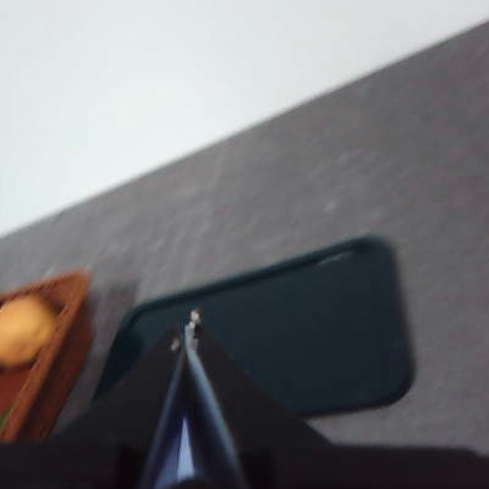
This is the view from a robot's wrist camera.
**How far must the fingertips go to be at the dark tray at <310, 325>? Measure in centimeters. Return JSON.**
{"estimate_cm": 30.5}

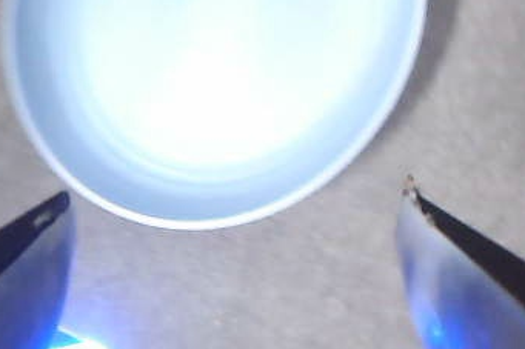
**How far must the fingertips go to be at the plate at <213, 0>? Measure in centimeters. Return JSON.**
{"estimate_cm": 20.7}

